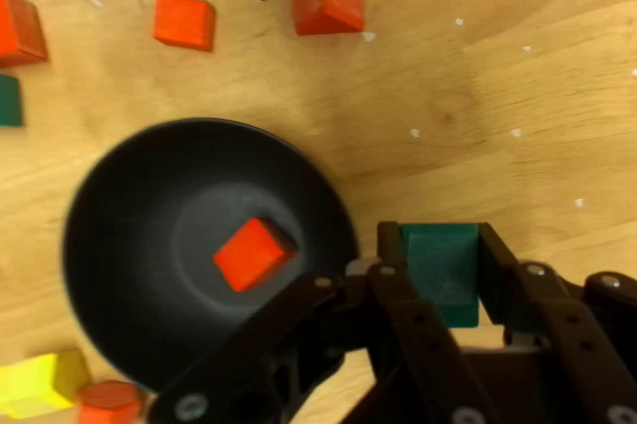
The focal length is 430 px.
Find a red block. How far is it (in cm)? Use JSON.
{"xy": [249, 253], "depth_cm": 27.8}
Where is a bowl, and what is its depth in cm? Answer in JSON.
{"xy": [130, 195], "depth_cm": 26.9}
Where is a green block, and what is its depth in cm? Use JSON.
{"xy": [443, 272], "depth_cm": 15.5}
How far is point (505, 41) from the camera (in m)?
0.301
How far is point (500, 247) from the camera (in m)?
0.145
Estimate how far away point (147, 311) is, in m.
0.290
